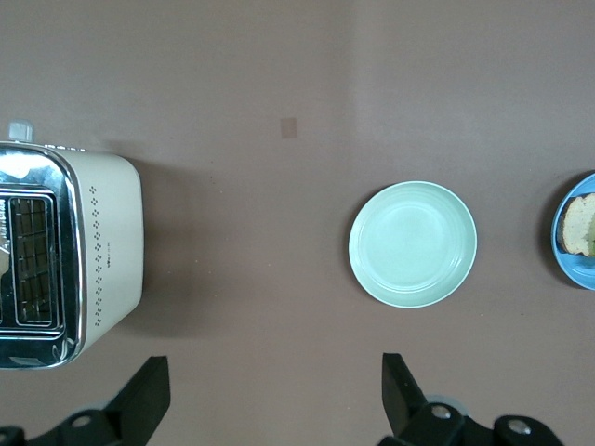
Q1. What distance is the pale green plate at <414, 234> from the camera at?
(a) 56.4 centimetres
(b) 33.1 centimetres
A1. a

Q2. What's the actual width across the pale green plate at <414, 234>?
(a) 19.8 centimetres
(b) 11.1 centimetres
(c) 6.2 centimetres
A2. a

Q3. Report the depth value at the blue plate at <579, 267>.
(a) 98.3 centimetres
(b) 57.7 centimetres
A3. b

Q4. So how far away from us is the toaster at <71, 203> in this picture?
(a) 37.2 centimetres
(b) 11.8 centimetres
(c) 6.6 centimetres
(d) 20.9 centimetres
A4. a

